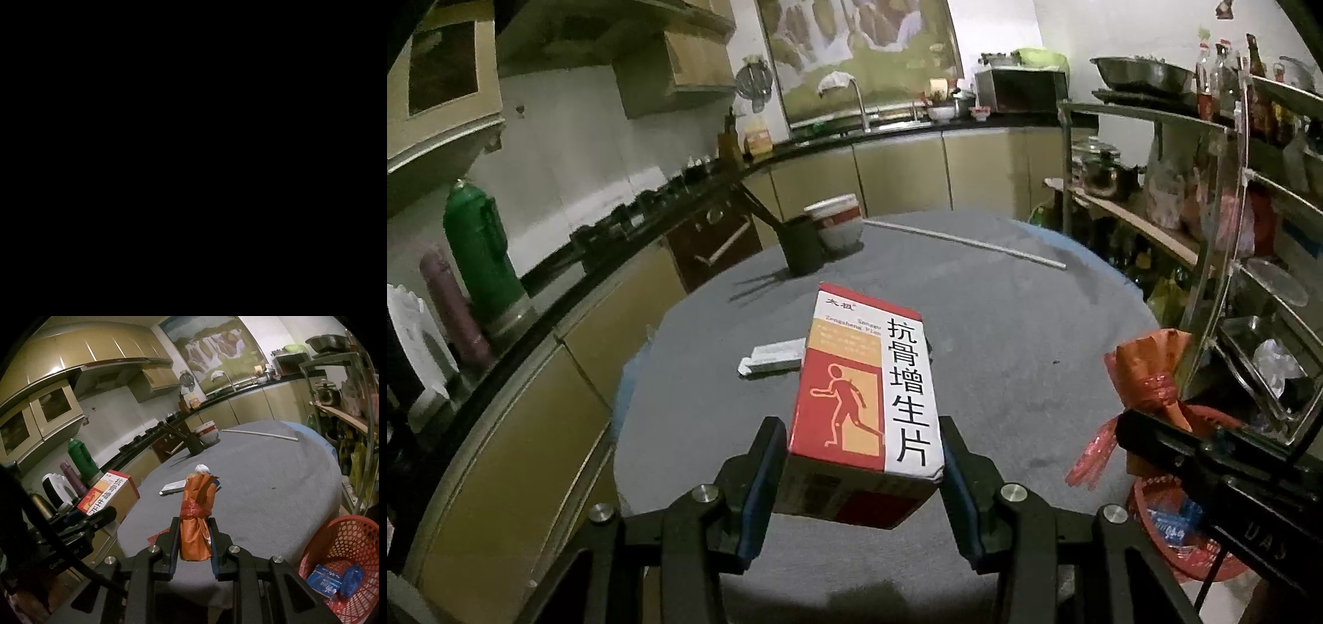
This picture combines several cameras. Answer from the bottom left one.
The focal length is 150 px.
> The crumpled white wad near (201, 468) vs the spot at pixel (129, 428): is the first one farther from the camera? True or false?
False
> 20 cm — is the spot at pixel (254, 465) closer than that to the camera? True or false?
False
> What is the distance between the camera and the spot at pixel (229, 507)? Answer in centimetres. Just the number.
32.2
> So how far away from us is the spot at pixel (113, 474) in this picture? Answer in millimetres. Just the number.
189
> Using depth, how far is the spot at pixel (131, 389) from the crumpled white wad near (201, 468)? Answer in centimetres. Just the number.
179.6
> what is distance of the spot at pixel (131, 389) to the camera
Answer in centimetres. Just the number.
152.9
